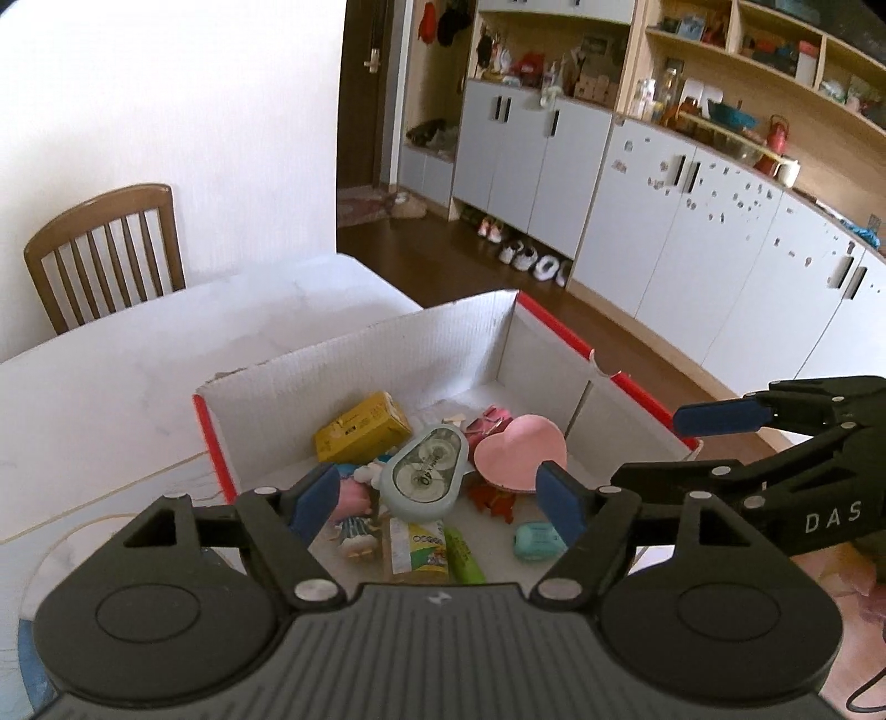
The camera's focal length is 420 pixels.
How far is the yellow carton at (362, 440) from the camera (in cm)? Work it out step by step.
Real size ≈ 4.3 cm
Edges: (344, 412), (374, 458)
Size in the image = √((374 − 344)² + (458 − 412)²) = 55 px
Depth = focal length × real size / size in the image = 420 × 4.3 / 55 = 32.8 cm
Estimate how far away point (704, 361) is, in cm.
162.9
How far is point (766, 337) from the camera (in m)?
1.34
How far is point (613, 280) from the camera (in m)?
1.89
